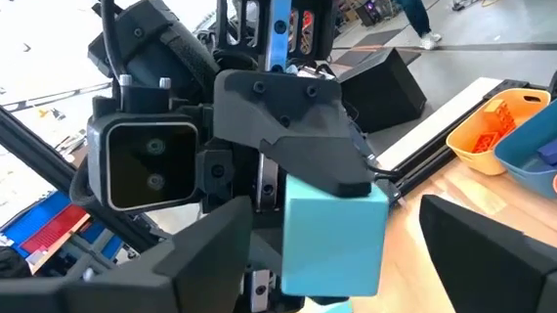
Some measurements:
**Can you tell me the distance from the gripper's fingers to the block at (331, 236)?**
Around 1.1 centimetres, I'd say.

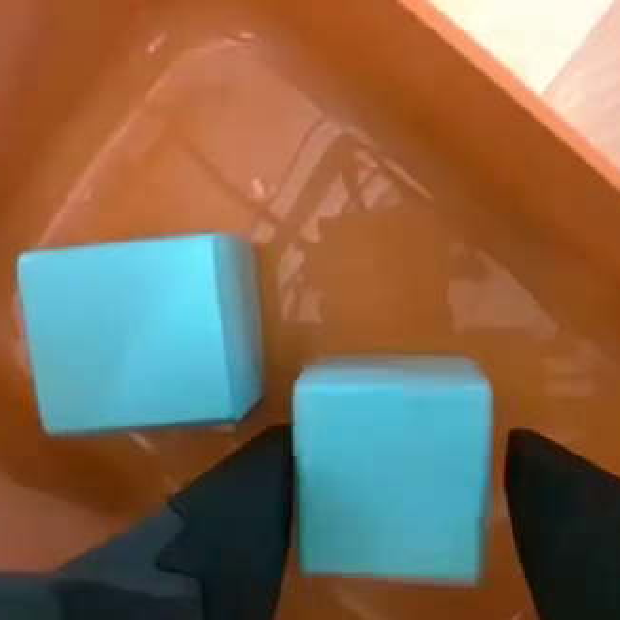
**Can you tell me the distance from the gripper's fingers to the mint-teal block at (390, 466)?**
Around 1.4 centimetres, I'd say.

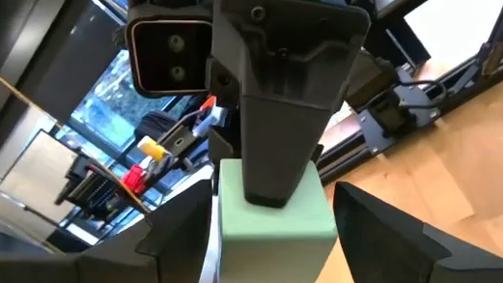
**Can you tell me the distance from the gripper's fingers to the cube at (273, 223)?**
Around 1.6 centimetres, I'd say.

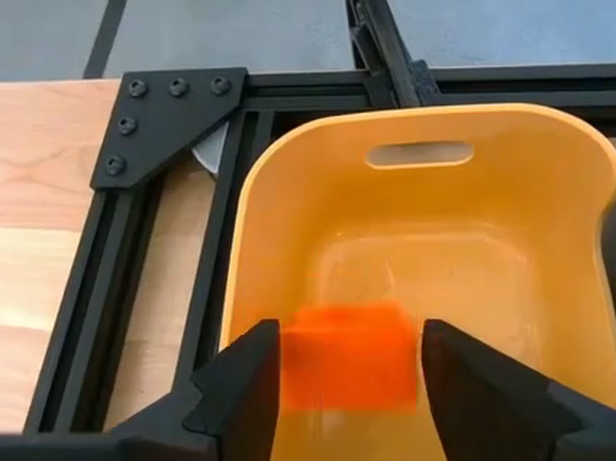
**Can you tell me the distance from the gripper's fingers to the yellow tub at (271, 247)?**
Around 5.9 centimetres, I'd say.

